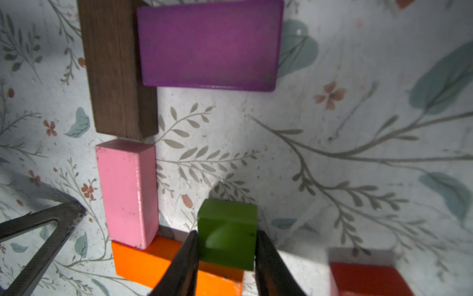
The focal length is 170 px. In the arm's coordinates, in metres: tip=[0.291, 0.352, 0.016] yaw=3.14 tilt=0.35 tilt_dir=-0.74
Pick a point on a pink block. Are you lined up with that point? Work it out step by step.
Pink block: at (125, 158)
Going straight down, the gripper lands at: (230, 239)
Gap right in the image: about -0.055 m
Gap up in the image: about 0.044 m
Image right, in the arm's axes = (cos(yaw), sin(yaw)) = (cos(3.14), sin(3.14)) = (-1.000, 0.002)
Image up, in the arm's axes = (-sin(yaw), cos(yaw)) = (-0.002, -1.000)
Move = gap right * image right + gap up * image up = -0.055 * (-1.000, 0.002) + 0.044 * (-0.002, -1.000) = (0.055, -0.044) m
Goal = tip + move = (0.291, 0.352) + (0.055, -0.044) = (0.346, 0.308) m
Distance to move = sqrt(0.055^2 + (-0.044)^2) = 0.070 m
Lined up (within 0.02 m)? 0.070 >= 0.02, so no
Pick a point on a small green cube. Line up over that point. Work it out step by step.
Small green cube: at (227, 220)
Going straight down, the gripper lands at: (230, 239)
Gap right in the image: about 0.001 m
Gap up in the image: about 0.019 m
Image right, in the arm's axes = (cos(yaw), sin(yaw)) = (cos(3.14), sin(3.14)) = (-1.000, 0.002)
Image up, in the arm's axes = (-sin(yaw), cos(yaw)) = (-0.002, -1.000)
Move = gap right * image right + gap up * image up = 0.001 * (-1.000, 0.002) + 0.019 * (-0.002, -1.000) = (-0.001, -0.019) m
Goal = tip + move = (0.291, 0.352) + (-0.001, -0.019) = (0.290, 0.333) m
Distance to move = sqrt((-0.001)^2 + (-0.019)^2) = 0.019 m
Already lined up (within 0.02 m)? 0.019 < 0.02, so yes
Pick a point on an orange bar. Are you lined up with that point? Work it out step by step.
Orange bar: at (142, 265)
Going straight down, the gripper lands at: (230, 239)
Gap right in the image: about -0.058 m
Gap up in the image: about -0.025 m
Image right, in the arm's axes = (cos(yaw), sin(yaw)) = (cos(3.14), sin(3.14)) = (-1.000, 0.002)
Image up, in the arm's axes = (-sin(yaw), cos(yaw)) = (-0.002, -1.000)
Move = gap right * image right + gap up * image up = -0.058 * (-1.000, 0.002) + (-0.025) * (-0.002, -1.000) = (0.058, 0.025) m
Goal = tip + move = (0.291, 0.352) + (0.058, 0.025) = (0.349, 0.377) m
Distance to move = sqrt(0.058^2 + 0.025^2) = 0.063 m
Lined up (within 0.02 m)? 0.063 >= 0.02, so no
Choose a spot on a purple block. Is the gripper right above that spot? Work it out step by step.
Purple block: at (209, 45)
Going straight down, the gripper lands at: (230, 239)
Gap right in the image: about -0.006 m
Gap up in the image: about 0.092 m
Image right, in the arm's axes = (cos(yaw), sin(yaw)) = (cos(3.14), sin(3.14)) = (-1.000, 0.002)
Image up, in the arm's axes = (-sin(yaw), cos(yaw)) = (-0.002, -1.000)
Move = gap right * image right + gap up * image up = -0.006 * (-1.000, 0.002) + 0.092 * (-0.002, -1.000) = (0.006, -0.092) m
Goal = tip + move = (0.291, 0.352) + (0.006, -0.092) = (0.297, 0.260) m
Distance to move = sqrt(0.006^2 + (-0.092)^2) = 0.092 m
Lined up (within 0.02 m)? 0.092 >= 0.02, so no
